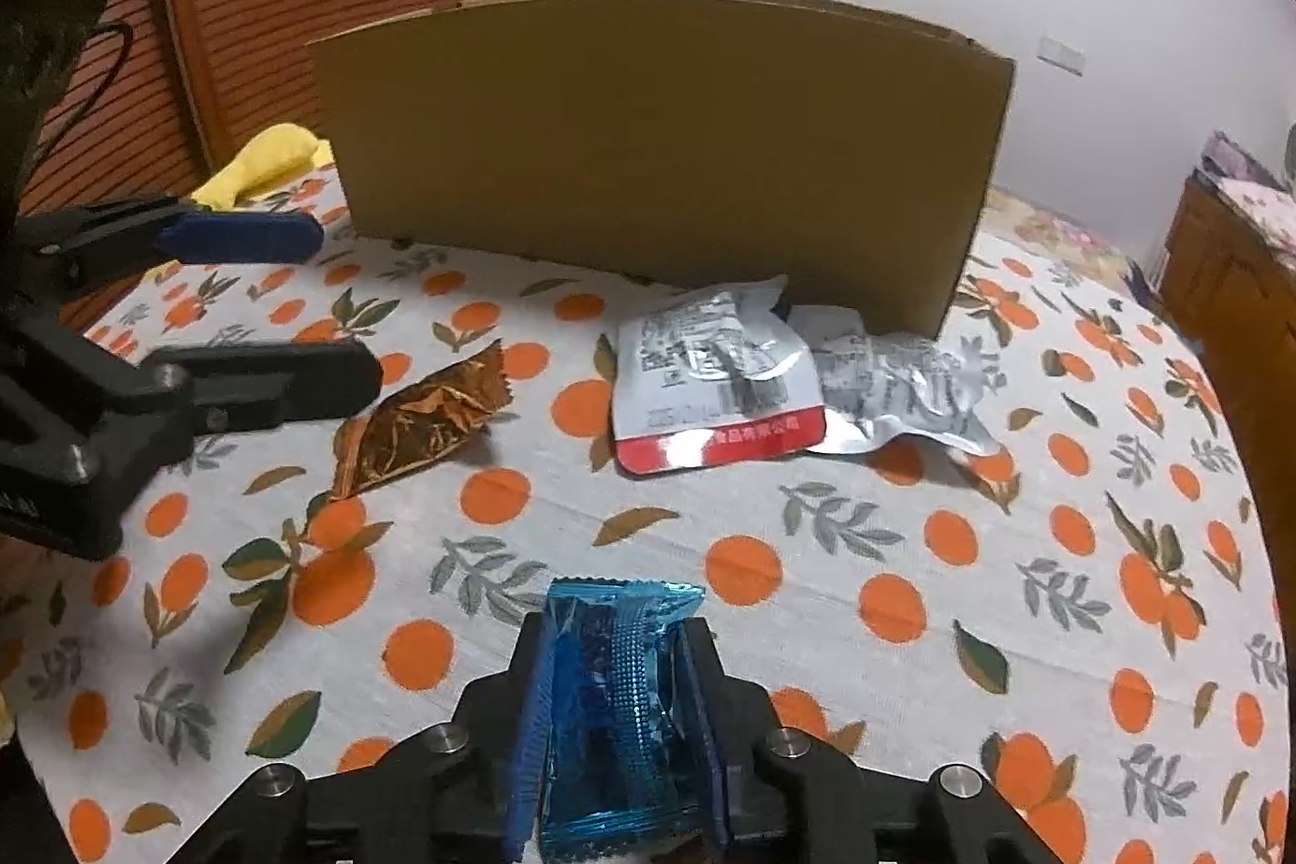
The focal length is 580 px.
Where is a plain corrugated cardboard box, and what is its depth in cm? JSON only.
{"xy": [664, 149], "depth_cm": 18.4}
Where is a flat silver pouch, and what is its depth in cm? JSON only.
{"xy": [712, 386], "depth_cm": 17.3}
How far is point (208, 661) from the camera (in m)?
0.13
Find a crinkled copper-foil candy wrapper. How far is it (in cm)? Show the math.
Position in the image: (420, 420)
Endpoints: (401, 389), (439, 461)
Size in the image = sqrt((439 - 401)^2 + (461 - 389)^2) = 81 px
Physical size ≈ 2.5 cm
Depth = focal length * physical size / size in the image = 580 * 2.5 / 81 = 17.9 cm
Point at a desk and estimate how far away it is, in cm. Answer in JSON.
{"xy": [1047, 610], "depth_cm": 13.0}
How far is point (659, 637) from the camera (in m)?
0.11
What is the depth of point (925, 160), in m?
0.14
